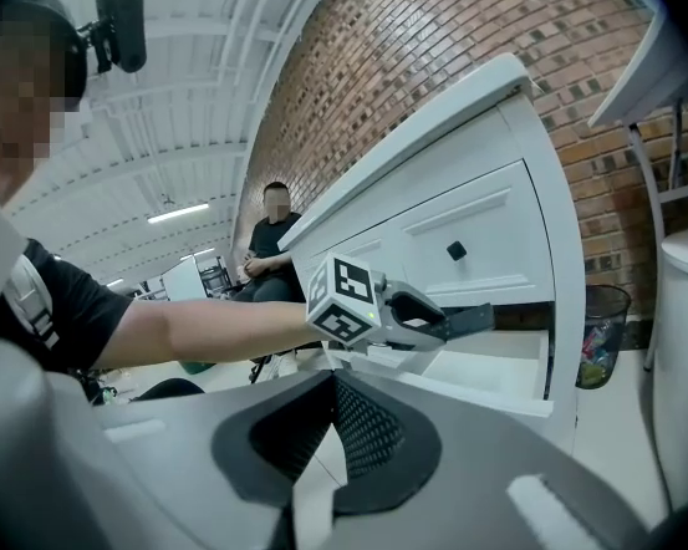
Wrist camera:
How far does point <397, 240> lie from the point of view of this shot? Answer in mm. Tell me briefly. Answer: Depth: 425mm.
Report the depth value at point <200, 184>. Answer in mm. Answer in a sentence. Answer: It's roughly 2840mm from the lens.
I want to know how far point <321, 106> is from the camera. Answer in mm. Answer in a sentence. Answer: It's 1039mm away.
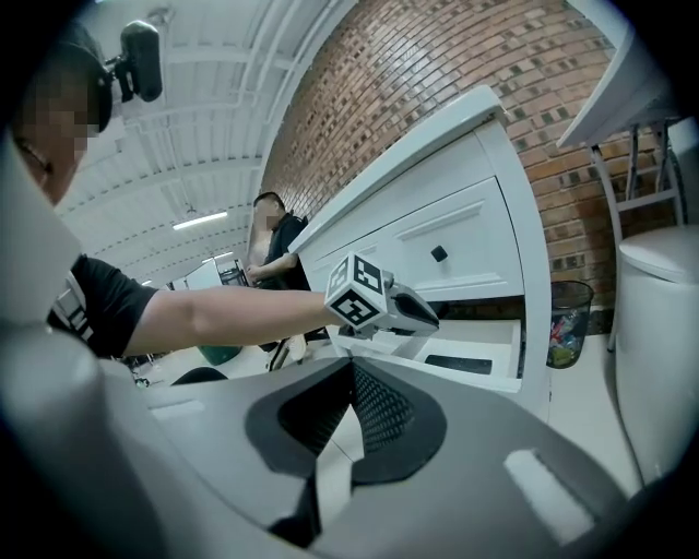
How far does point <329, 333> lie from the point of view of this shot? Answer in mm. Tell me briefly. Answer: Depth: 991mm.
Report the depth value at point <453, 306>. Answer in mm. Answer in a sentence. Answer: It's roughly 789mm from the lens.
I want to know how far point <279, 310> is from the camera. Answer in mm. Answer in a sentence. Answer: It's 253mm away.
